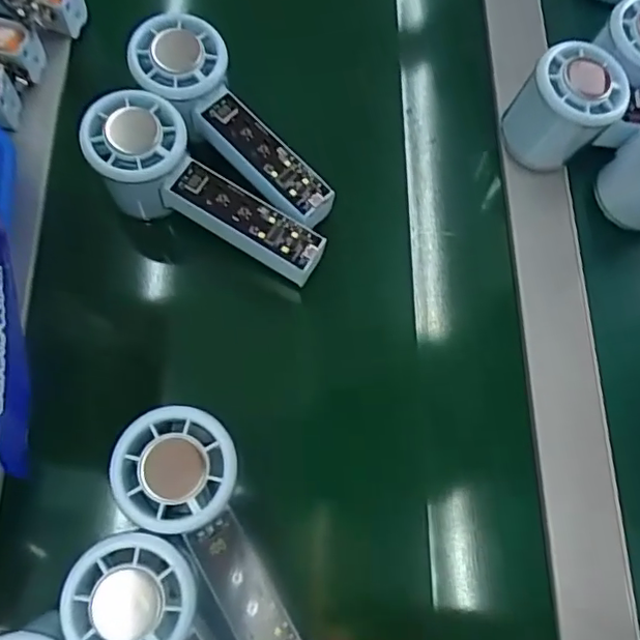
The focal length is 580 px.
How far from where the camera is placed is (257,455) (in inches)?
27.24

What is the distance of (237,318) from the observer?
0.667 metres

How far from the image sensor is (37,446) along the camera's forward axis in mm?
422

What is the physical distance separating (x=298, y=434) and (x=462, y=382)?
204 millimetres

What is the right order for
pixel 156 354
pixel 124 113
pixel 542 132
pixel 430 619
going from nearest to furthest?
pixel 124 113, pixel 542 132, pixel 430 619, pixel 156 354

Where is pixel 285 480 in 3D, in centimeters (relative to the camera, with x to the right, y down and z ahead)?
(-4.2, 19.3, 69.4)

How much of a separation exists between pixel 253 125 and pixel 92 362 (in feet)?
0.746

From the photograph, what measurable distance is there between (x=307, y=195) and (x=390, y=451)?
0.428 metres

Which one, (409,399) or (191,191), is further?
(409,399)

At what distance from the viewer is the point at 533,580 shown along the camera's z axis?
660 millimetres

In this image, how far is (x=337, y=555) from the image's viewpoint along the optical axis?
0.691 m

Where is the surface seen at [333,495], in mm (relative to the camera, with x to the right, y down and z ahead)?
(17, 213, 699)

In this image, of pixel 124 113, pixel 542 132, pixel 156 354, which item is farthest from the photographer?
pixel 156 354

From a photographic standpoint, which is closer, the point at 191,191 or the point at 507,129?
the point at 191,191

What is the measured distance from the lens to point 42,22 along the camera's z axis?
0.376 m

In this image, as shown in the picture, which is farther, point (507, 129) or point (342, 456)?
point (342, 456)

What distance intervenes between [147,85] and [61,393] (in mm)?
237

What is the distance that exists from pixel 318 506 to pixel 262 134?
484mm

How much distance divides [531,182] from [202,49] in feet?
0.757

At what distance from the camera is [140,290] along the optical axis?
0.615 meters

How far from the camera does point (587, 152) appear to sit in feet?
1.255

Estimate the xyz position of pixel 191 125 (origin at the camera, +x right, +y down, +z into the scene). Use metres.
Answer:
(-0.083, -0.124, 0.370)

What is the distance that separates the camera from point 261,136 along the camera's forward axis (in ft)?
1.167
